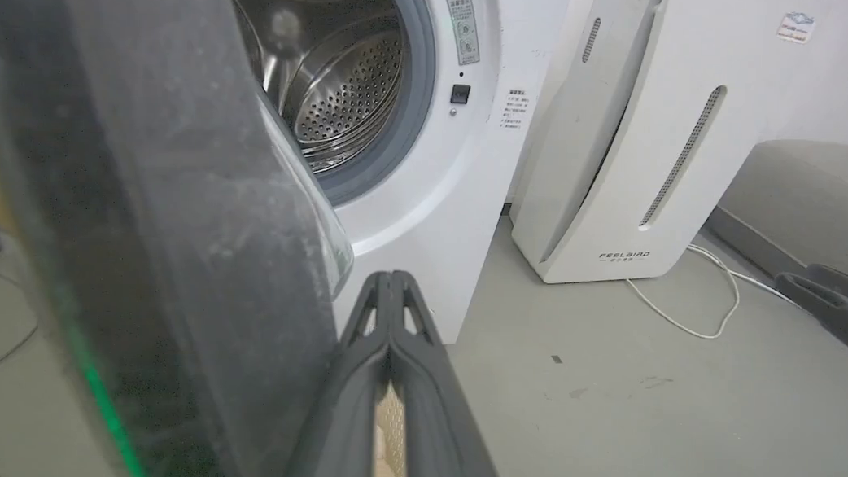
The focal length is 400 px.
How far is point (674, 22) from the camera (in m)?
0.606
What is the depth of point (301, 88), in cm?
77.2
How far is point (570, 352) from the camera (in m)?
0.818
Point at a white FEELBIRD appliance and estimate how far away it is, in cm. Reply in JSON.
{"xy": [686, 63], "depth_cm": 65.0}
